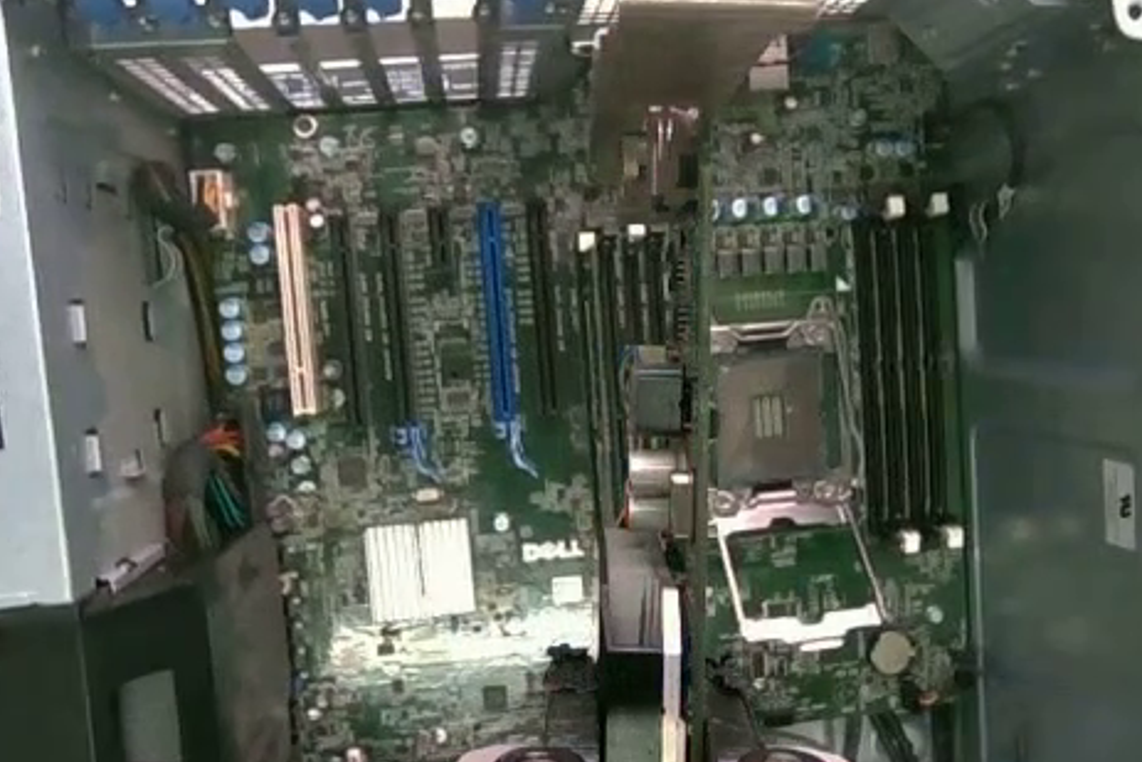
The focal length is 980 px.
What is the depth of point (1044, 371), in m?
0.373
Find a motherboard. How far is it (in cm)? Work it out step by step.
Pixel: (447, 307)
Opposite edges: (249, 463), (954, 354)
Span in the image = √((954 - 249)² + (463 - 354)²) = 713 px
Actual span ≈ 31.0 cm
Distance = focal length × actual span / span in the image = 980 × 31.0 / 713 = 42.6 cm
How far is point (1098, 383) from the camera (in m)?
0.335
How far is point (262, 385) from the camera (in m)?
0.403
